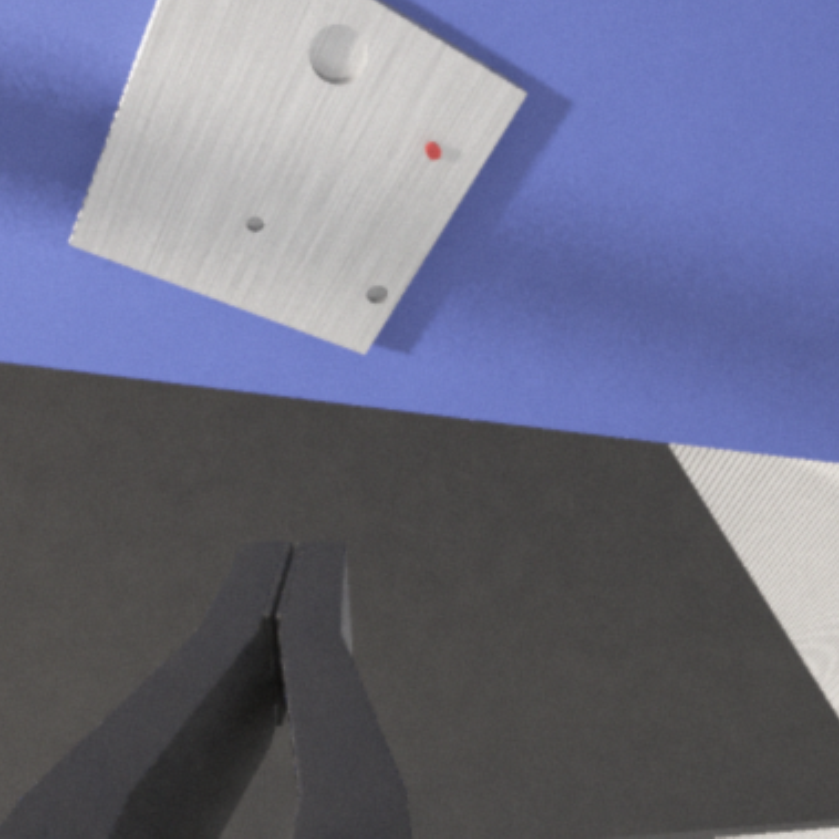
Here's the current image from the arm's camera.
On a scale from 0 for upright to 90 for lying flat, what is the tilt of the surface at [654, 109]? about 90°
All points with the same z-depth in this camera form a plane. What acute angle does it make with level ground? about 41°
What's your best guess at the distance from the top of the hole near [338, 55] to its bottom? about 0.9 cm
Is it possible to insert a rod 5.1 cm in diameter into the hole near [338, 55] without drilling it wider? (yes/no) no
